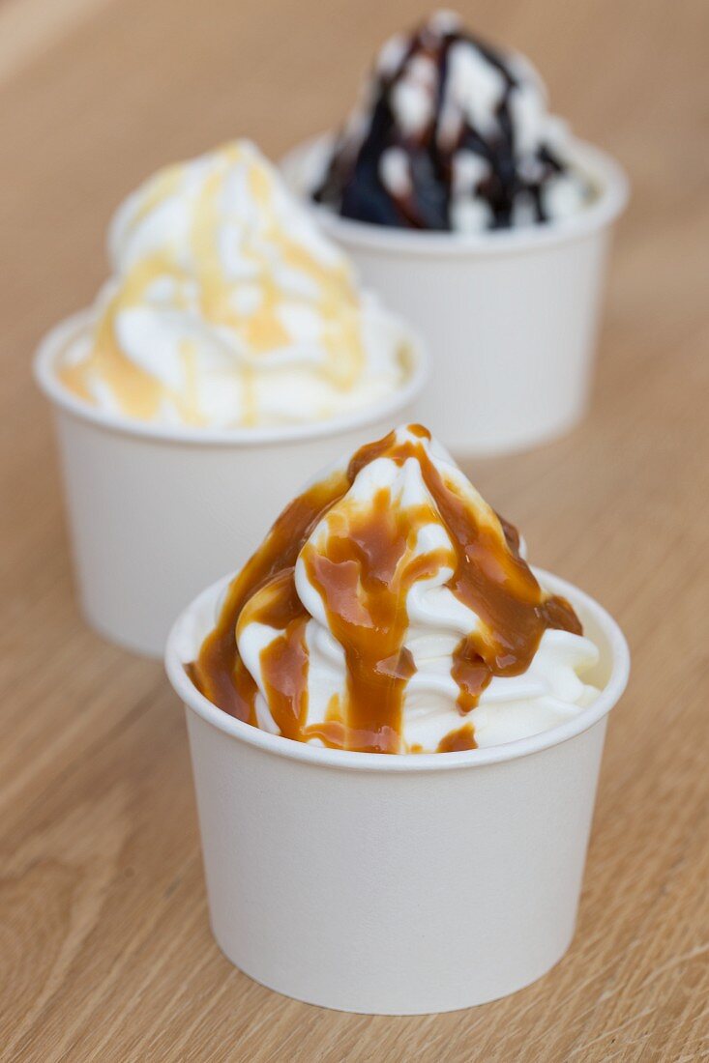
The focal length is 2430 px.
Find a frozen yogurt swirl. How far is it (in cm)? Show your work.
Pixel: (394, 617)
Edge pixels: (224, 601), (595, 648)
Span in pixels = √((595 − 224)² + (648 − 601)²) = 374 px
True span ≈ 7.9 cm
Distance from the camera = focal length × true span ÷ span in pixels = 2430 × 7.9 ÷ 374 = 51.3 cm
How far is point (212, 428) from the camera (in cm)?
65.0
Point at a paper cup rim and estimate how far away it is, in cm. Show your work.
Pixel: (408, 759)
Edge pixels: (193, 711), (622, 692)
Span in pixels = √((622 − 193)² + (711 − 692)²) = 429 px
True span ≈ 8.9 cm
Distance from the camera = focal length × true span ÷ span in pixels = 2430 × 8.9 ÷ 429 = 50.4 cm
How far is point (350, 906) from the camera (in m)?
0.52
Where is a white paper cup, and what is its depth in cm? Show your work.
Pixel: (396, 847)
Edge pixels: (204, 852), (584, 843)
Span in pixels = √((584 − 204)² + (852 − 843)²) = 380 px
True span ≈ 8.1 cm
Distance from the camera = focal length × true span ÷ span in pixels = 2430 × 8.1 ÷ 380 = 51.8 cm
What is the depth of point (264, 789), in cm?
51.0
